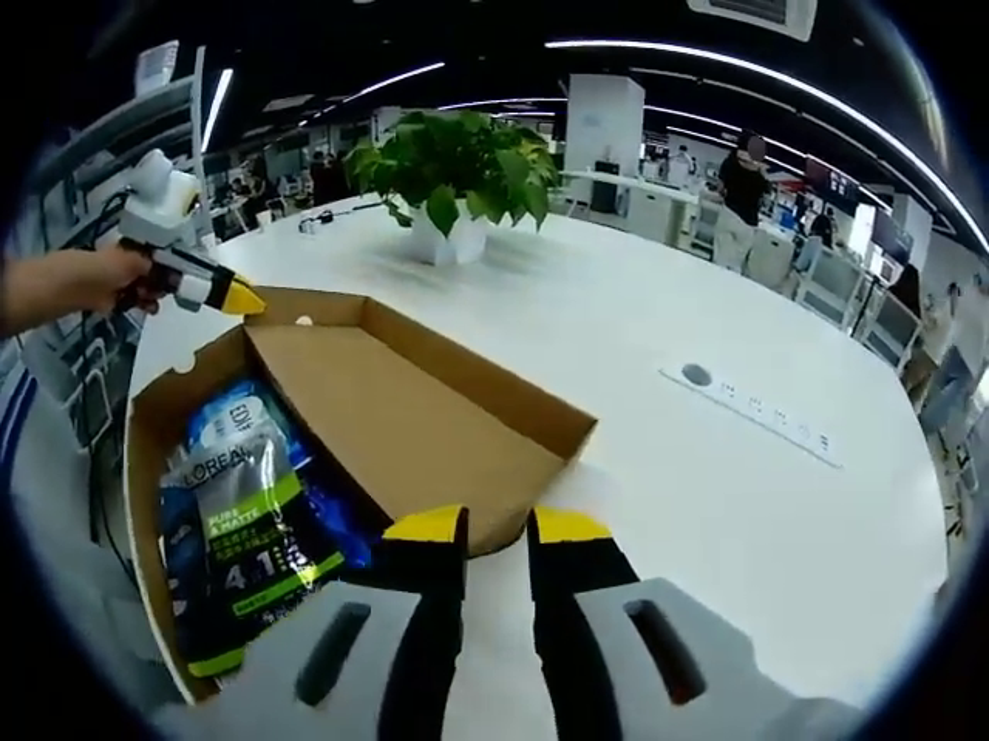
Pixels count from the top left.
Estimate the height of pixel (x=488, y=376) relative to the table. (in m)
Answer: around 0.038 metres
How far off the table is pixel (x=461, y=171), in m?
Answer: around 0.176 metres
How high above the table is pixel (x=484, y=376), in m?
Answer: around 0.037 metres
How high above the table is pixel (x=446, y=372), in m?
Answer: around 0.024 metres
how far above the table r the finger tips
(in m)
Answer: around 0.094 metres
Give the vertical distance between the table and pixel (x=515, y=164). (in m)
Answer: around 0.191 metres
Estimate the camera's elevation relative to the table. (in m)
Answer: around 0.217 metres
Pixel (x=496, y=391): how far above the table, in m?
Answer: around 0.030 metres
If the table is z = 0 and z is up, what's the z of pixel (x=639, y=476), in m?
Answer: around 0.000 metres
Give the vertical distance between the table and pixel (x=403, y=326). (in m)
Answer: around 0.041 metres
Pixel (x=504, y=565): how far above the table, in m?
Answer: around 0.000 metres
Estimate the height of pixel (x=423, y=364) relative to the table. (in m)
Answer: around 0.019 metres
